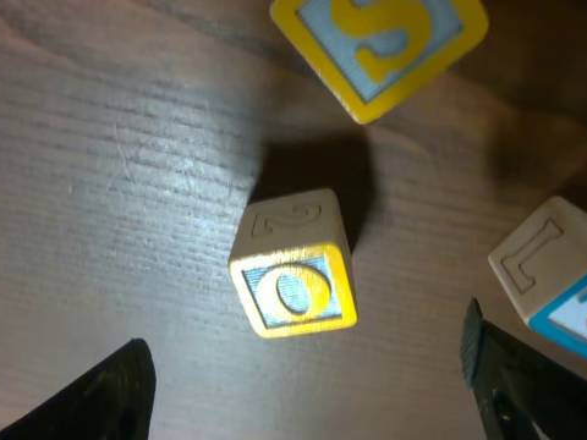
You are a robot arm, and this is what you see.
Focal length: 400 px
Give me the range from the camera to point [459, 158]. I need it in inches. About 4.6 in
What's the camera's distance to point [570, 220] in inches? About 4.3 in
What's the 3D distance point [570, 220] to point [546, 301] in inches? About 1.0 in
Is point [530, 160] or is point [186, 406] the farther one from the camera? Point [186, 406]
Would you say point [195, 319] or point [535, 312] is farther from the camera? Point [195, 319]
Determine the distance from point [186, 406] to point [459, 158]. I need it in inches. About 6.4 in
